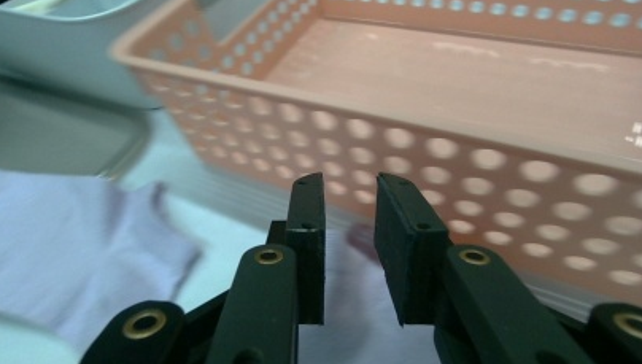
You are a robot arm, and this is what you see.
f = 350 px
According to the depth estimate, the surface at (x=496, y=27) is 26.0 cm from the camera.
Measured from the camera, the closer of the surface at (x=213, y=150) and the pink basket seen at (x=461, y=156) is the pink basket seen at (x=461, y=156).
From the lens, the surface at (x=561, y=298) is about 15.0 cm away.
